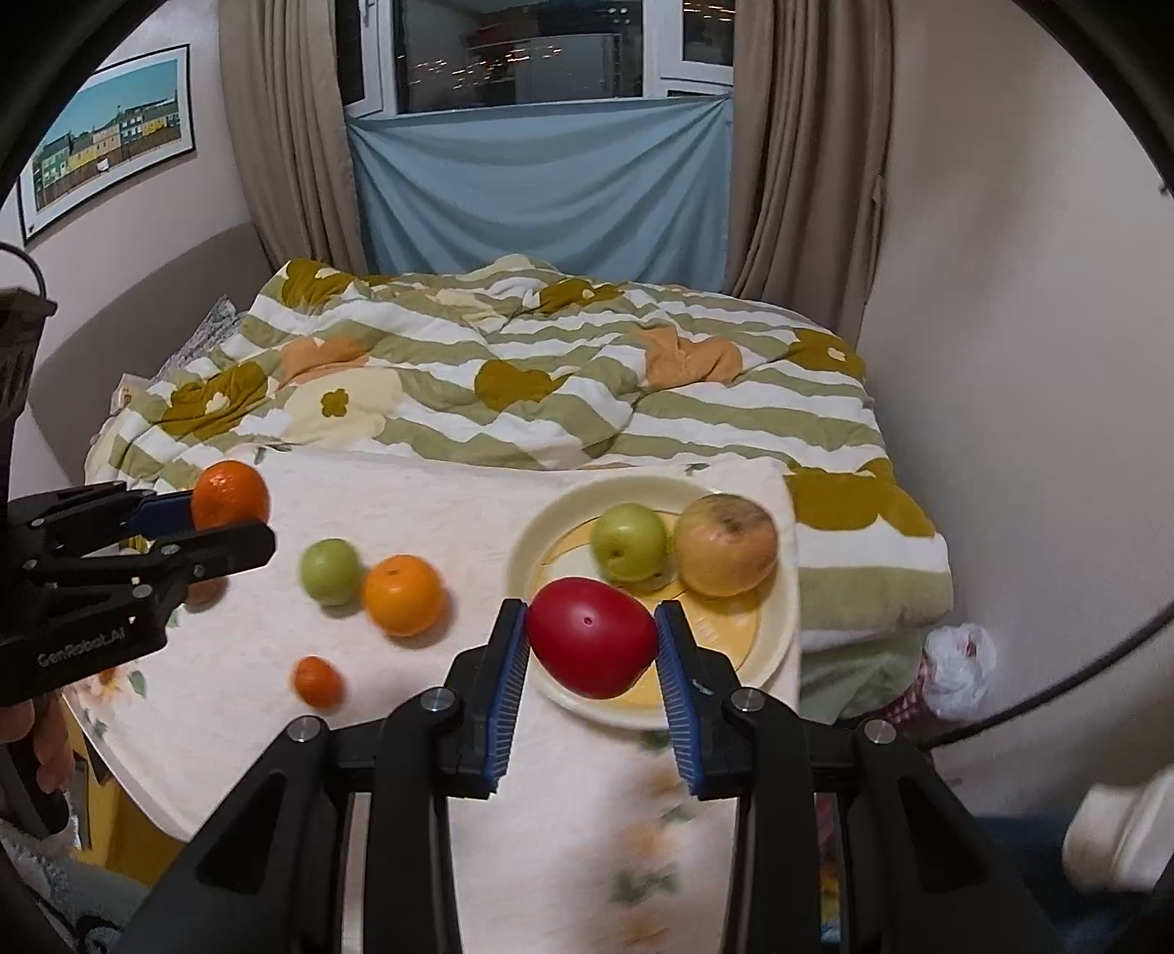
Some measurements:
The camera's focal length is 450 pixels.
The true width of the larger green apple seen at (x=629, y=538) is 5 centimetres.
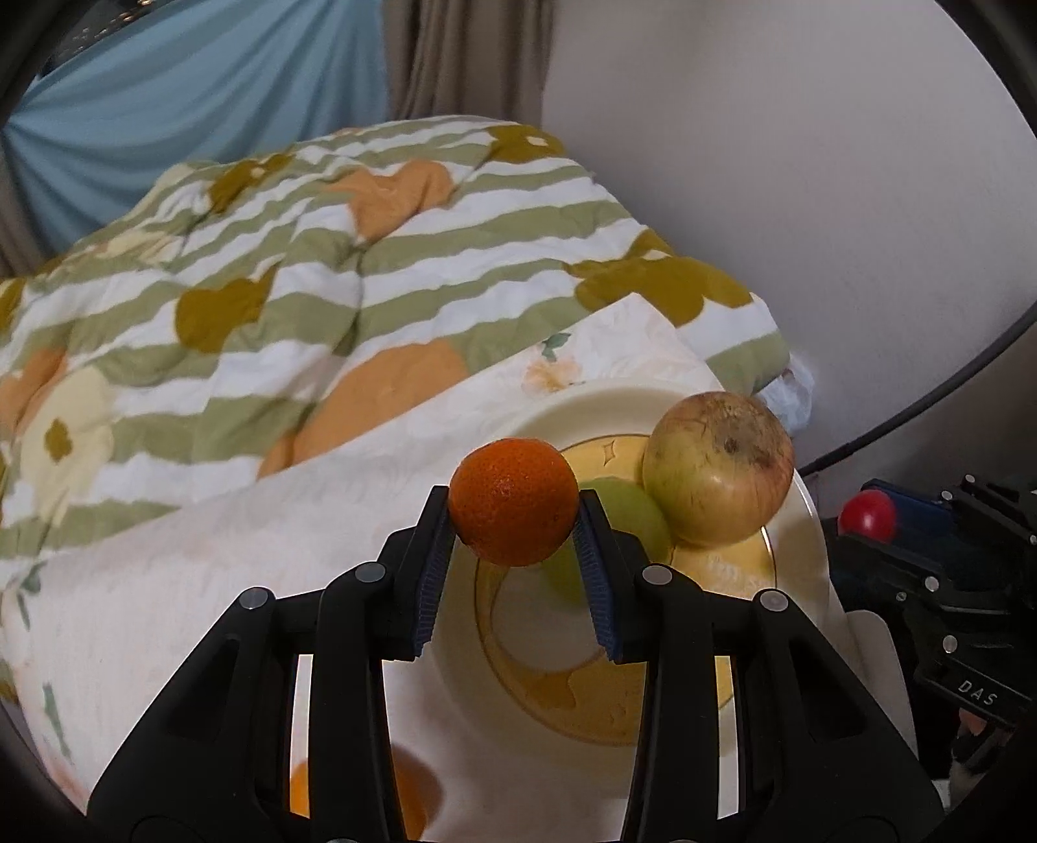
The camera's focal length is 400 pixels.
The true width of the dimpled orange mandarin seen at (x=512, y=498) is 3 centimetres.
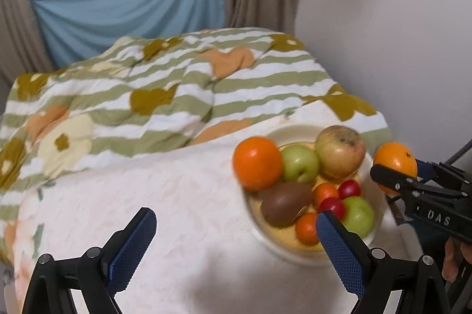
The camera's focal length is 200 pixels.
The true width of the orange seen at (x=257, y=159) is 5 centimetres.
